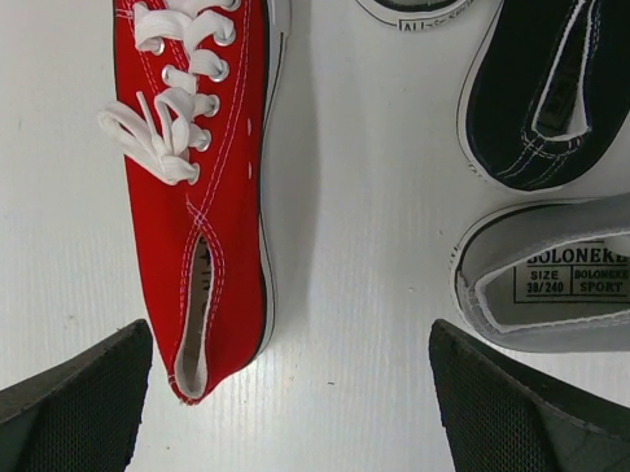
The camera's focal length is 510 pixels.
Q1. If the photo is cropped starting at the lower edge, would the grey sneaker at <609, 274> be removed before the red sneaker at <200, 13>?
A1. yes

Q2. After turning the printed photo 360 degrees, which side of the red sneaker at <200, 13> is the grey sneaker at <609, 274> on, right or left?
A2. right

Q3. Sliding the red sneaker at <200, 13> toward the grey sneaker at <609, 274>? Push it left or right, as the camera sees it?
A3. right

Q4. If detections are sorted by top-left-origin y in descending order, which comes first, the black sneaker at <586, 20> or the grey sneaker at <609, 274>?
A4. the grey sneaker

